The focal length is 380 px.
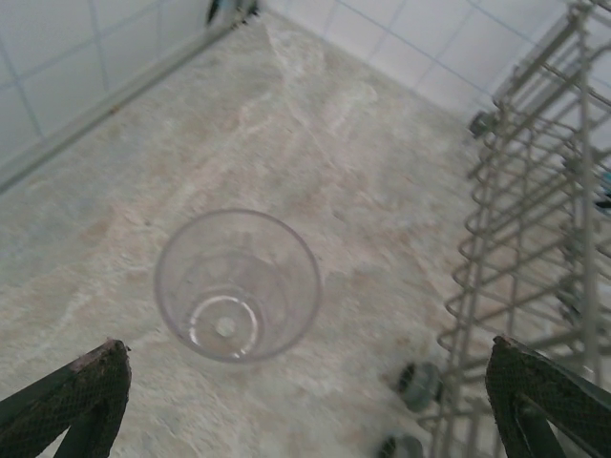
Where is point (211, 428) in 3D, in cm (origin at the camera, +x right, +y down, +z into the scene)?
(-5.7, 12.2, 22.9)

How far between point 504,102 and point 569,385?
46.8cm

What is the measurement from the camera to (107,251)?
26.6cm

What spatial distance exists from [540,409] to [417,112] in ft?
1.438

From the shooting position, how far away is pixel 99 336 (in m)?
0.237

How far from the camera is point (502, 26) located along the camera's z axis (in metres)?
0.415

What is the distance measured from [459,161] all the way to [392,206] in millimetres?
130

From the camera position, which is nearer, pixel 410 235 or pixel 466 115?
pixel 410 235

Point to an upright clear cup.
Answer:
(237, 284)

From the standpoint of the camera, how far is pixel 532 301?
350mm

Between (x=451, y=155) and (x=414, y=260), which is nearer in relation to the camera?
(x=414, y=260)

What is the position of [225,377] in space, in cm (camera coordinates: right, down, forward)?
(-5.2, 9.7, 24.6)

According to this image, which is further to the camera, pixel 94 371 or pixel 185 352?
pixel 185 352

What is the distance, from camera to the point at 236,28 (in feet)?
1.465

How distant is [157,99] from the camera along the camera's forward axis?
351 millimetres

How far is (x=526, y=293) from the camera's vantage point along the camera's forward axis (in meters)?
0.361

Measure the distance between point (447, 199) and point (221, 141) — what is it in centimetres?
23.9

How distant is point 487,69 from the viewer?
1.484ft
